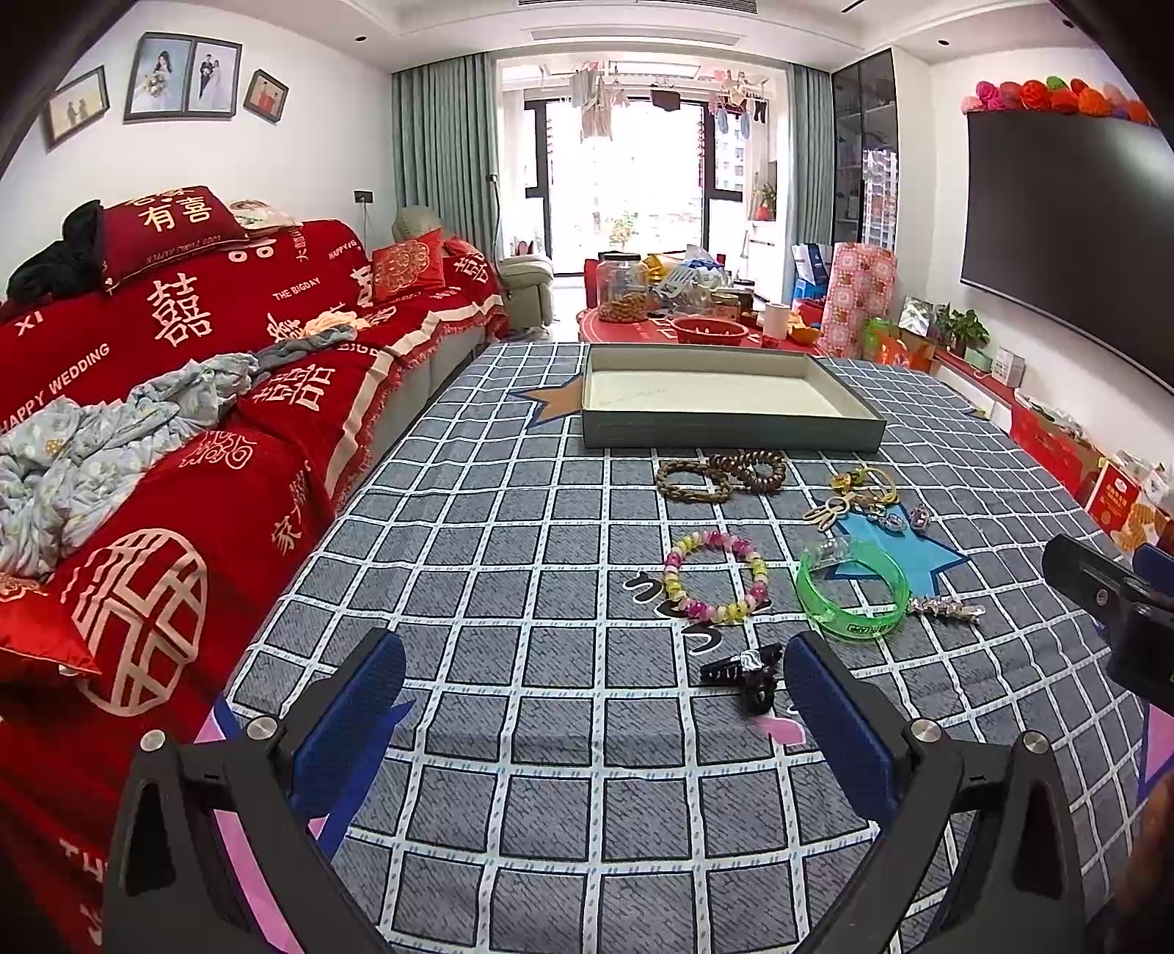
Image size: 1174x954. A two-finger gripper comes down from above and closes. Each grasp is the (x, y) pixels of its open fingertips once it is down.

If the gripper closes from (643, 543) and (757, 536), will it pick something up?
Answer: No

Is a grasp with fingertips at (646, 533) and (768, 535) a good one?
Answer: No

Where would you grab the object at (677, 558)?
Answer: [[646, 574], [781, 576]]

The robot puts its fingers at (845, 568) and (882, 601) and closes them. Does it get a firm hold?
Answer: No

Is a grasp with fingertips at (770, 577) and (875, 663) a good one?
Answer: No

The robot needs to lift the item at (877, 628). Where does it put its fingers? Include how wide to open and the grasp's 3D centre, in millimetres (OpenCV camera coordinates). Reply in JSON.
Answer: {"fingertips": [[790, 556], [914, 616]], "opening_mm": 90, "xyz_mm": [156, 50, 237]}

